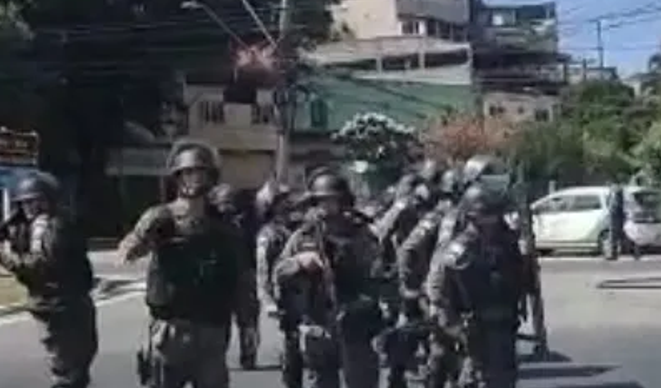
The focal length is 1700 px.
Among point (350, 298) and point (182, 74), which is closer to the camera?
point (350, 298)

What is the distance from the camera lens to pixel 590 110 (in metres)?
70.0

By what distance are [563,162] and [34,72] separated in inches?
771

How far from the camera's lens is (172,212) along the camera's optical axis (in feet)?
26.9

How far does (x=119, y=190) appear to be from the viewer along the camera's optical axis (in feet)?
185

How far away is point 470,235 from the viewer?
345 inches

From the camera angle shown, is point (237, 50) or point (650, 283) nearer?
point (650, 283)

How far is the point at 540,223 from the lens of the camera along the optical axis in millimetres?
37018

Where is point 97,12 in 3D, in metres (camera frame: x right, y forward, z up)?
(-6.64, 48.83, 5.16)

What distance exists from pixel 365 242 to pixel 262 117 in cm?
6046

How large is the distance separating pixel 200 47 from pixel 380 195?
35.5 m

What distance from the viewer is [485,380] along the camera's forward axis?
28.3 ft

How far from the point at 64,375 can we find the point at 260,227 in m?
6.16

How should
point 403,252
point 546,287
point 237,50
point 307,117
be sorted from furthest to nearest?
point 307,117 → point 237,50 → point 546,287 → point 403,252

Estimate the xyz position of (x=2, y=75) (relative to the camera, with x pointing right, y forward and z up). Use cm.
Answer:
(-864, 4509, 311)

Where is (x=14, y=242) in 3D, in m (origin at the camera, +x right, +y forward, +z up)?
(-1.70, 9.18, -0.26)

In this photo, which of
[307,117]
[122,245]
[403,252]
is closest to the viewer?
[122,245]

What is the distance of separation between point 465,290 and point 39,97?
40278 mm

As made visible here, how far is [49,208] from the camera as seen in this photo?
9159mm

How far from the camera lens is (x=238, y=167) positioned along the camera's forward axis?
222 ft

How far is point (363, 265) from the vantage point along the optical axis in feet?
29.4

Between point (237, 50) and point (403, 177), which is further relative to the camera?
point (237, 50)

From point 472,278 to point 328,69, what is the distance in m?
65.3
